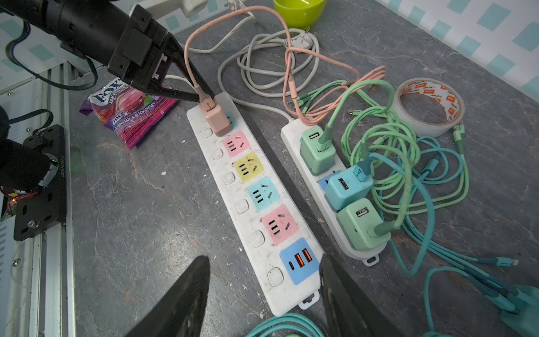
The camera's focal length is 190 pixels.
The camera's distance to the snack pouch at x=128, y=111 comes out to 33.2 cm.
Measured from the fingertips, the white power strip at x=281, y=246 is 13.1 cm away.
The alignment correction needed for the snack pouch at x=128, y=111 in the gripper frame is 24.4 cm to the left and 1.5 cm up.
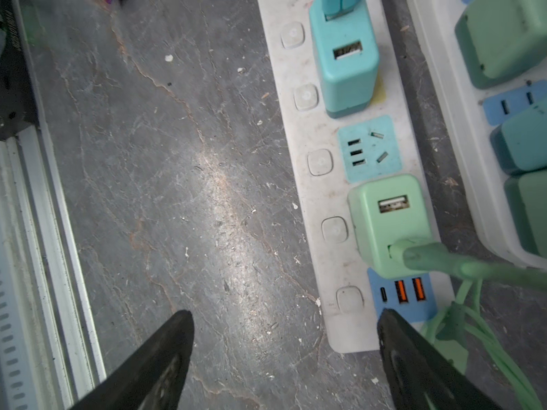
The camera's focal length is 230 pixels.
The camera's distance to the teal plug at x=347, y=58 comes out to 10.7 cm.
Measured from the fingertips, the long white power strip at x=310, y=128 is 11.2 cm away.
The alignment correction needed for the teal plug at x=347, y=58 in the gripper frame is 2.7 cm to the right and 9.4 cm up.
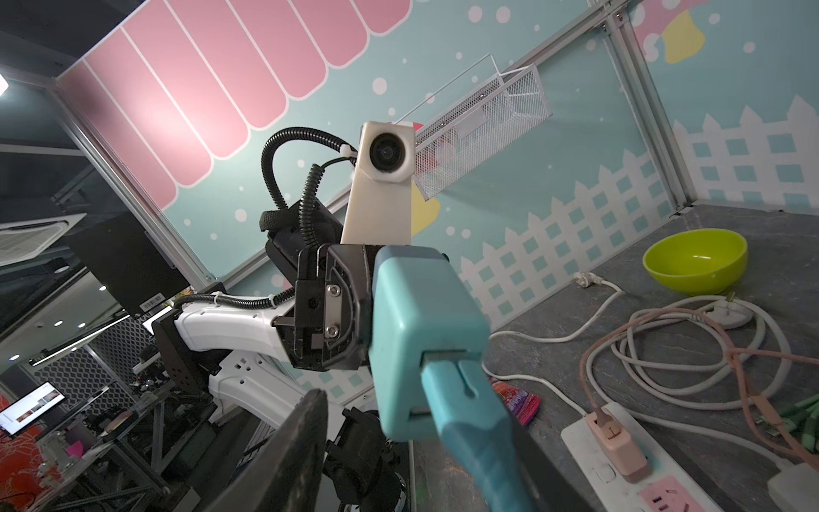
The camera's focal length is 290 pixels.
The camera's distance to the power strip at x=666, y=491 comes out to 26.2 cm.
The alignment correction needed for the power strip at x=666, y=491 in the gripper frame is 24.1 cm to the right and 21.6 cm down.
